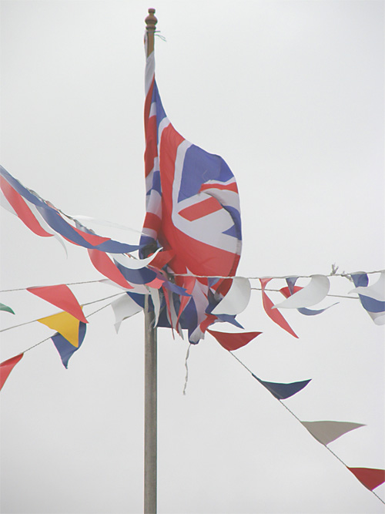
Measure the red triangular pennant at (60, 299) for me, longest side. (Unit: feet) Answer: 1.0 ft.
Determine the length of the triangular pennant at (329, 429). (Unit: feet) Answer: 0.9 ft.
How much length does the flag rope tie at (186, 368) have (feet)? Answer: 0.8 ft.
